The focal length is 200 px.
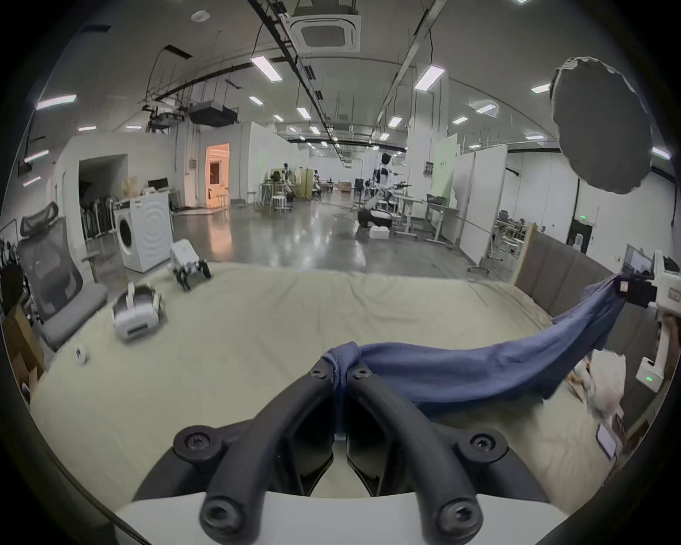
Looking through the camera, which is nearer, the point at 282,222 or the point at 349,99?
the point at 282,222

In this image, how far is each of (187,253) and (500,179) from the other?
313.8cm

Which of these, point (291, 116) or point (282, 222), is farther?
point (291, 116)

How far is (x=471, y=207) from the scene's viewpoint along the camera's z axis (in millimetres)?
2705

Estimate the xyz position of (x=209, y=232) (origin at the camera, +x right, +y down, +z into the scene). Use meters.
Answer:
(-2.526, -0.783, 3.281)

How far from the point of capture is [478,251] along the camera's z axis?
2.486m

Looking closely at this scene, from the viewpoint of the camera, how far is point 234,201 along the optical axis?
5.915m

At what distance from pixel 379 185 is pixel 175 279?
3.744 metres

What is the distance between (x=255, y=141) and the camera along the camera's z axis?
5.276 meters

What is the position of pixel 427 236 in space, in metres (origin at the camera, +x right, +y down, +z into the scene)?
(1.836, -0.780, 3.956)

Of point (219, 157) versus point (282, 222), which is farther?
point (219, 157)

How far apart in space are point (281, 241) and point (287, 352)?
8.856ft

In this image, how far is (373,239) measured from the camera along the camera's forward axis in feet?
11.017

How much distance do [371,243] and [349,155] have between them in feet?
15.181

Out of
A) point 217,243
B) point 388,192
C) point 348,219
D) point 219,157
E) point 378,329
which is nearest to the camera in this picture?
point 378,329

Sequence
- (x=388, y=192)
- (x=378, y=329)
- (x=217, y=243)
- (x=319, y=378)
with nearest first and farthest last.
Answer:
(x=319, y=378) < (x=378, y=329) < (x=217, y=243) < (x=388, y=192)

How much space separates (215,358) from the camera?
0.398 m

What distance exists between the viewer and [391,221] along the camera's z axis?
3790mm

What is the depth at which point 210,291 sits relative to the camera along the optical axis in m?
0.659

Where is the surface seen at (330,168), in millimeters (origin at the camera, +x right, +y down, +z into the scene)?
(-370, -3516, 6168)

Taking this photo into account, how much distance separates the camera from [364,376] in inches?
3.26

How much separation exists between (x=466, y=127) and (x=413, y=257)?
646.6 centimetres

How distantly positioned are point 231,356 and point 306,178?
6.596 meters
